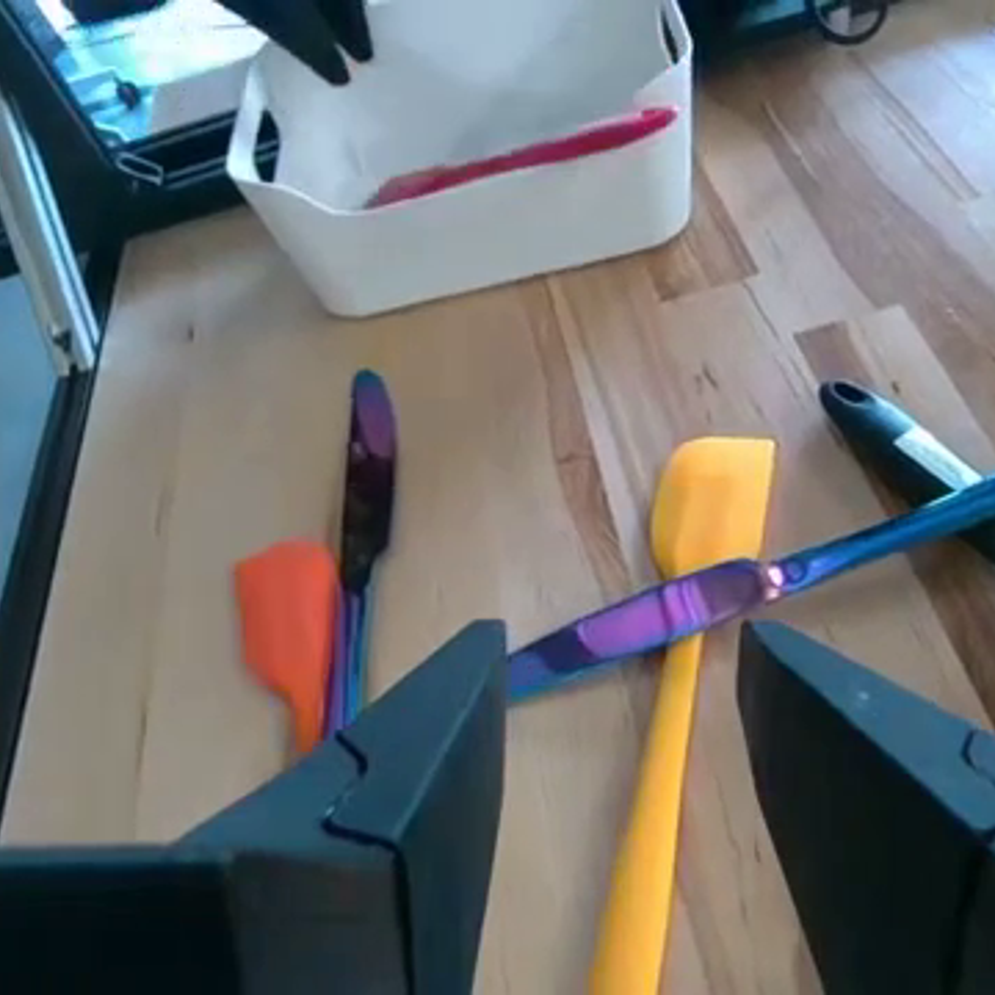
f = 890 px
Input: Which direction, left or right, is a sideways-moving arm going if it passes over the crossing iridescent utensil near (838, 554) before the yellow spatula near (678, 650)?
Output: Left.
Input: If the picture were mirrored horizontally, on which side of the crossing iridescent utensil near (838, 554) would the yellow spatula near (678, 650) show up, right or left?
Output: Right.
